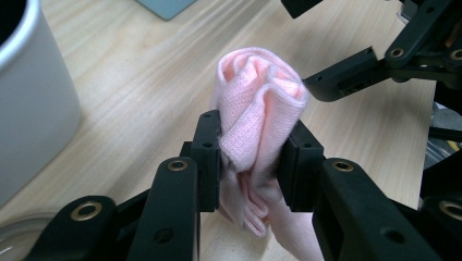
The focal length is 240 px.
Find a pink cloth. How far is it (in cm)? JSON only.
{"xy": [260, 94], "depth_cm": 8.7}
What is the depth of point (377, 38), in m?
0.26
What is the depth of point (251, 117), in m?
0.09
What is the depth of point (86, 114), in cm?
14.2
